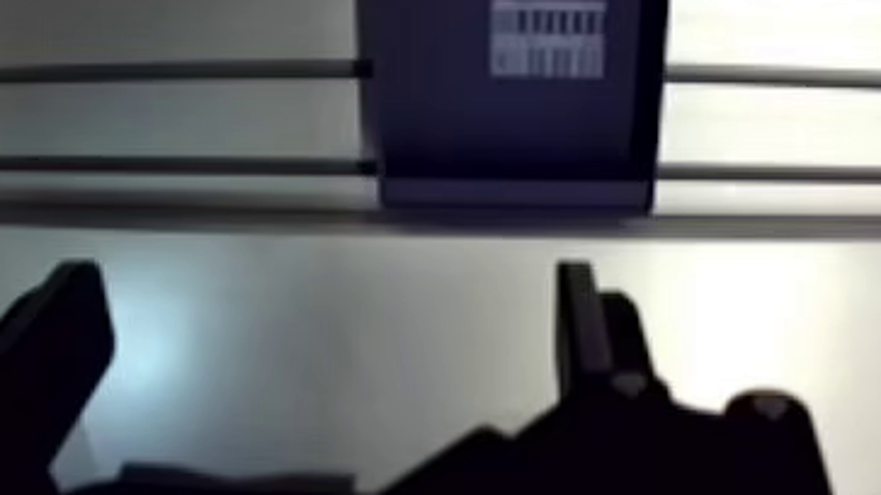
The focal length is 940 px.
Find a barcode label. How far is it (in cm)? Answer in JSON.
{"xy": [544, 30], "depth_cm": 41.2}
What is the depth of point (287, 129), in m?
0.442
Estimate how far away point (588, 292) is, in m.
0.150
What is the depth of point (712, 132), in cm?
43.7
